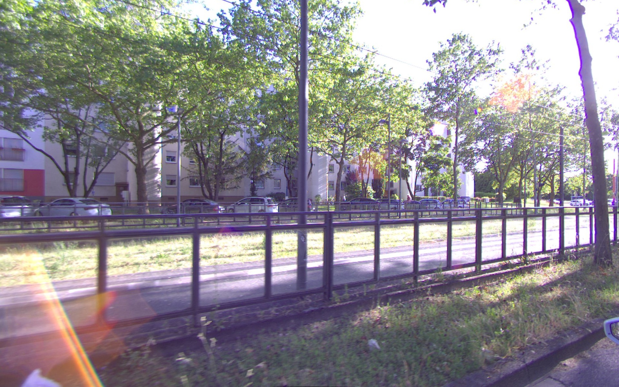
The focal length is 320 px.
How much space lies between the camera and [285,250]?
807cm

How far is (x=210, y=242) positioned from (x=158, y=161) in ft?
92.1

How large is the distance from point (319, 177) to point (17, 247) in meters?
39.3

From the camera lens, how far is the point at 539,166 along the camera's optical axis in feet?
174

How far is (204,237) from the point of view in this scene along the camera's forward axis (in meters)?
10.5

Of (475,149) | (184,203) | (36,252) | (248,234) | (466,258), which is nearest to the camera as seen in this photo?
(466,258)

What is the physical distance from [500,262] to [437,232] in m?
7.09

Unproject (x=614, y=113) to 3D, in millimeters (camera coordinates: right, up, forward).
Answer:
(34974, 9204, 36760)

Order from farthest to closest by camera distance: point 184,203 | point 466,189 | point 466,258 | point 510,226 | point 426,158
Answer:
point 466,189 → point 426,158 → point 510,226 → point 184,203 → point 466,258

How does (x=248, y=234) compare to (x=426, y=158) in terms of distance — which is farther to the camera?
(x=426, y=158)

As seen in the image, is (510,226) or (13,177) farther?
(13,177)

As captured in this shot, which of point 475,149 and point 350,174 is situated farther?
point 350,174

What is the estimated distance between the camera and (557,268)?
17.7 feet

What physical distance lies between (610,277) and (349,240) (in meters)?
5.99

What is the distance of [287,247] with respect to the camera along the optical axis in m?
8.72

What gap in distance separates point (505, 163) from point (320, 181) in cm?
2838

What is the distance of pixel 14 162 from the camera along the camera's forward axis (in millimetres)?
29923

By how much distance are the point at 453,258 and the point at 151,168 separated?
33.7 meters

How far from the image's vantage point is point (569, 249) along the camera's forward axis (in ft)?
22.0

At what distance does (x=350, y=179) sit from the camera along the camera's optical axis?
5579 centimetres

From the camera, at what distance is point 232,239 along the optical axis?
33.2ft

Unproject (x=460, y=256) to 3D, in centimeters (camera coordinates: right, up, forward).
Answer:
(273, -108, 581)

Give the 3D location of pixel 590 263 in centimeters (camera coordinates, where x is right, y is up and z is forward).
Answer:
(505, -118, 575)
